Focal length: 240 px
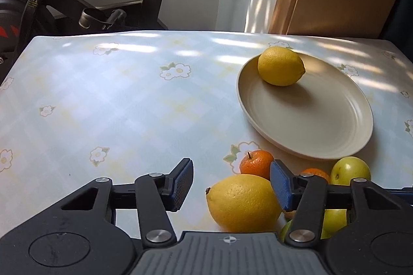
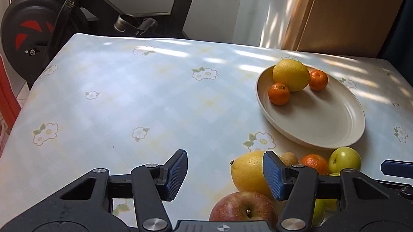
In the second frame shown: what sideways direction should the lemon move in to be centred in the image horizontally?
left
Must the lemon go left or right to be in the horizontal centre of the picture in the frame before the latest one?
left
